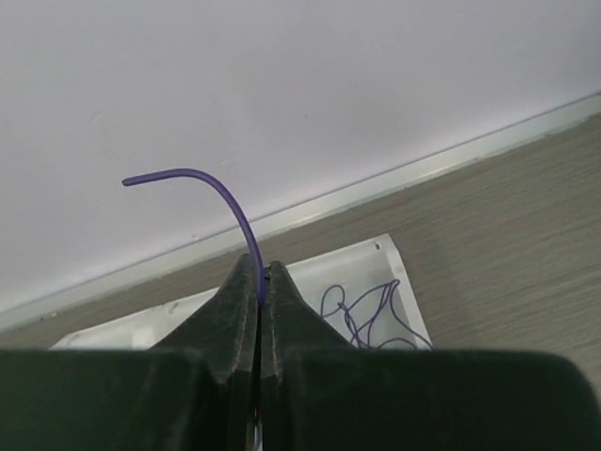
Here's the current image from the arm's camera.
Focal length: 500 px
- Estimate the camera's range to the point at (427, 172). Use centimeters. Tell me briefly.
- Maybe 54.2 centimeters.
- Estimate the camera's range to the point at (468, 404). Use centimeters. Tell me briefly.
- Maybe 3.4 centimeters.
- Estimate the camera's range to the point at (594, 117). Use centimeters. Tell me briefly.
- Maybe 52.7 centimeters.
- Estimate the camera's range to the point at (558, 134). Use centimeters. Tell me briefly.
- Maybe 52.1 centimeters.
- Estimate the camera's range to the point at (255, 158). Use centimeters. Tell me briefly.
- Maybe 48.7 centimeters.
